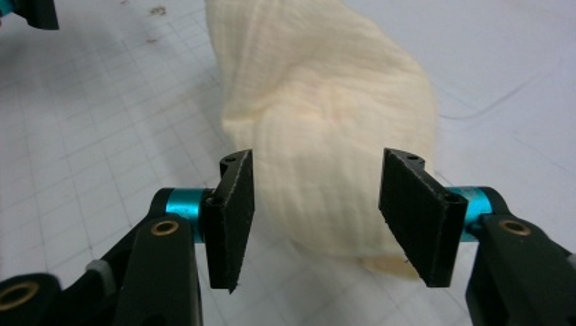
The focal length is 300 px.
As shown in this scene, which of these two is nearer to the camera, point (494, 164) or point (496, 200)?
point (496, 200)

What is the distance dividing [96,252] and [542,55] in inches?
13.17

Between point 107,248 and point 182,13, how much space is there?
24.6 centimetres

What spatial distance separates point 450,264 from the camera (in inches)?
2.96

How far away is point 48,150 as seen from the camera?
0.210 meters

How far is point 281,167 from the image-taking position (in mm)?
158

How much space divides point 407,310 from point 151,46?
0.949 ft

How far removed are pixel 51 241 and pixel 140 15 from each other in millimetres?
244

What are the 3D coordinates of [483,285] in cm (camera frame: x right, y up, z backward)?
(4.4, -2.8, -6.7)

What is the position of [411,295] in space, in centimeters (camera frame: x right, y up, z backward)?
(5.8, -6.2, -14.1)

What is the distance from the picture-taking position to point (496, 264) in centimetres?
6.1

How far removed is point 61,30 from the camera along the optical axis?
0.304 metres

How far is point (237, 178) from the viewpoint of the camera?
0.264ft

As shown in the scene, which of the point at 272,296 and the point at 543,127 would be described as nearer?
the point at 272,296

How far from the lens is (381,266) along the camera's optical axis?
14.8 cm

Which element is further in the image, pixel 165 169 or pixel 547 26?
pixel 547 26

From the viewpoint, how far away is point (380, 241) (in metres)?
0.146
